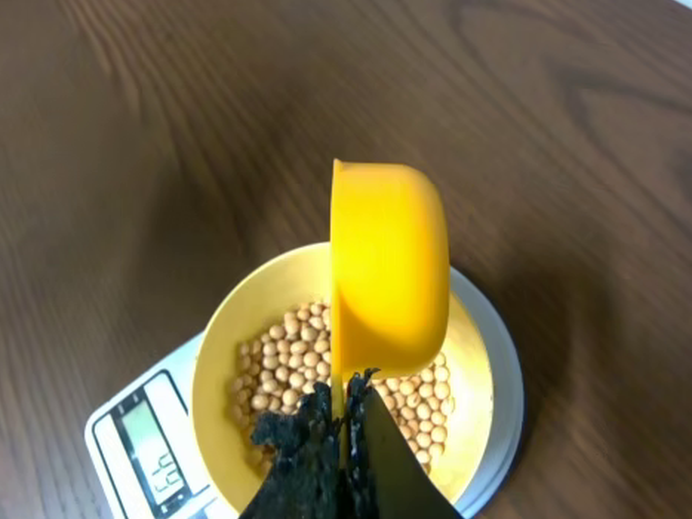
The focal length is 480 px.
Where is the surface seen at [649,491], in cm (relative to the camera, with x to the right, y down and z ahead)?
(14.3, 11.0, 23.1)

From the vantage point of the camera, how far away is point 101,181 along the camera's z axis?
35.6 centimetres

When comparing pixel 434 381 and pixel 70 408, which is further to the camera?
pixel 70 408

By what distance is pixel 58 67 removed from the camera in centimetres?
41.8

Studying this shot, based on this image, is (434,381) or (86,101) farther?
(86,101)

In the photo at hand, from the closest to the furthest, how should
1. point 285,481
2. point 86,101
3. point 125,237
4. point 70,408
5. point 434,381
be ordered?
point 285,481 → point 434,381 → point 70,408 → point 125,237 → point 86,101

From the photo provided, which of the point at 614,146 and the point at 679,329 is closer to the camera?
the point at 679,329

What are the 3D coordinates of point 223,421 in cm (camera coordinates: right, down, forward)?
(-5.2, 6.9, 20.2)

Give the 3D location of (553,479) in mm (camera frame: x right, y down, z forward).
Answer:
(101, 108, 238)

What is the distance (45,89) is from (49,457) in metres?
0.311

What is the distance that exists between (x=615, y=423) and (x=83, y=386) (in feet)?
0.991

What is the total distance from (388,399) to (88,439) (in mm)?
174

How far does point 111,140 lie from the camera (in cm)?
37.2

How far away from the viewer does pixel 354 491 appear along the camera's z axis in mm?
64

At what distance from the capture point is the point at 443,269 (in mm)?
122

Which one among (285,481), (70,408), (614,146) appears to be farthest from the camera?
(614,146)

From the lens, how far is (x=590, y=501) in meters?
0.232

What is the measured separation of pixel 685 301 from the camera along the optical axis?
0.866 ft

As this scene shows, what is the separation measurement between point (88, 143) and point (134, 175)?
59 millimetres

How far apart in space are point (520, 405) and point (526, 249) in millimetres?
97

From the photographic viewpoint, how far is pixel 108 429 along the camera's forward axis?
261mm

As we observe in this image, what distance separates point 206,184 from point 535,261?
22.5 centimetres

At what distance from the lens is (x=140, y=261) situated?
12.70 inches
